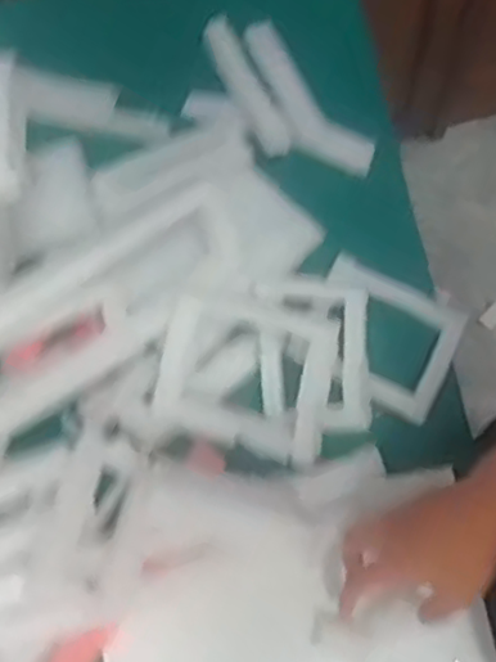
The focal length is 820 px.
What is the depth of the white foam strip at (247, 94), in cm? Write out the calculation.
Edges: (209, 20), (283, 155)
Real span ≈ 14.0 cm
Apparent span = √((283 - 209)² + (155 - 20)²) = 154 px
Depth = focal length × real span / apparent span = 820 × 14.0 / 154 = 74.5 cm
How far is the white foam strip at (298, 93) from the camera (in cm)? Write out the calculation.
Edges: (243, 33), (363, 175)
Real span ≈ 17.1 cm
Apparent span = √((363 - 243)² + (175 - 33)²) = 186 px
Depth = focal length × real span / apparent span = 820 × 17.1 / 186 = 75.4 cm
